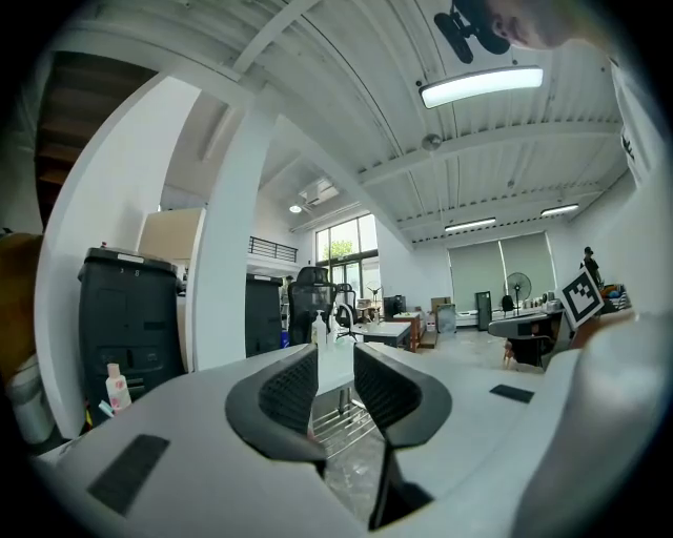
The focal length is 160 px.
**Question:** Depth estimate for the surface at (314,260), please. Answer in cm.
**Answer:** ~789.9cm

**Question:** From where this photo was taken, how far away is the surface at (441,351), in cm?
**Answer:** ~274.2cm

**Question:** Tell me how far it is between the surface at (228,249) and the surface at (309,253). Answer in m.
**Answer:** ~7.520m

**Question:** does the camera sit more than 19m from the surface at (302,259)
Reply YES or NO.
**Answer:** NO

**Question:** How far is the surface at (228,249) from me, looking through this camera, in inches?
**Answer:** ~25.1in

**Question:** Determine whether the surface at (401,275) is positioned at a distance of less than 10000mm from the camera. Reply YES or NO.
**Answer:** YES

